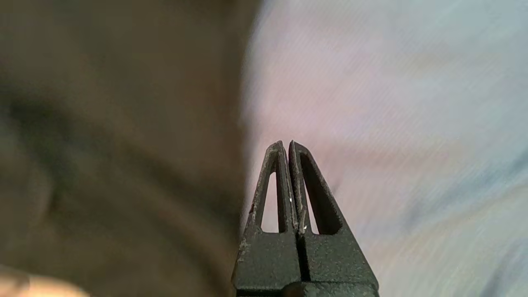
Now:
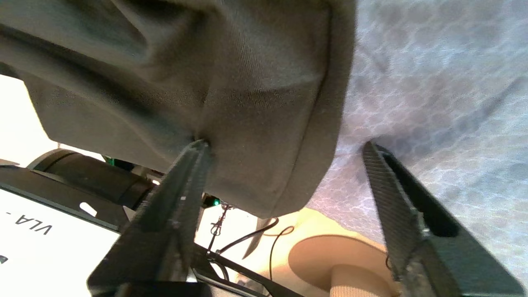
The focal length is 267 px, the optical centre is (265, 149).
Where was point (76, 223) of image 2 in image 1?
out of view
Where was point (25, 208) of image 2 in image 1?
out of view
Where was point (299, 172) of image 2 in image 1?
out of view
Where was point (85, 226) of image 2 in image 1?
out of view
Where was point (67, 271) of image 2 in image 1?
out of view
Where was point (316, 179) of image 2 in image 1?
out of view
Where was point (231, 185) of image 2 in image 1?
out of view
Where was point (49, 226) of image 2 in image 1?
out of view
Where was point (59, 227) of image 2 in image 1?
out of view
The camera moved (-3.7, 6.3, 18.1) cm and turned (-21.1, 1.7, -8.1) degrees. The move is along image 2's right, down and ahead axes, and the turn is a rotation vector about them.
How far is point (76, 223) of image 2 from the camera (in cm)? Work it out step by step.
Same point in image 1: out of view, so can't triangulate
Depth by eye ≈ 26.8 cm
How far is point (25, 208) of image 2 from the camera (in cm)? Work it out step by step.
Same point in image 1: out of view, so can't triangulate
Depth by eye ≈ 25.6 cm
